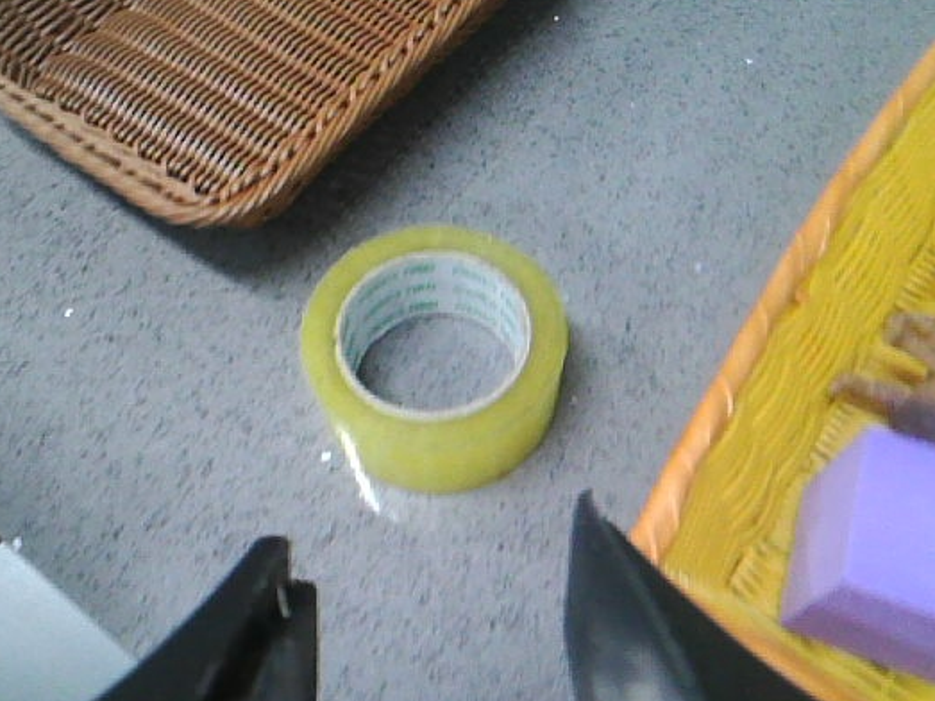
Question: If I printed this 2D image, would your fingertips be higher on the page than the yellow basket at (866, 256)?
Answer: No.

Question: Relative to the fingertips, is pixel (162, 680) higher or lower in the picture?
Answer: Lower.

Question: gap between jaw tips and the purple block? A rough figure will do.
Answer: Around 215 mm.

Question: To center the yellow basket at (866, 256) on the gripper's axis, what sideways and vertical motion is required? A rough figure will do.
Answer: 189 mm right; 25 mm down.

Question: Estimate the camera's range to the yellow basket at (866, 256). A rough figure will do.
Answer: Around 384 mm.

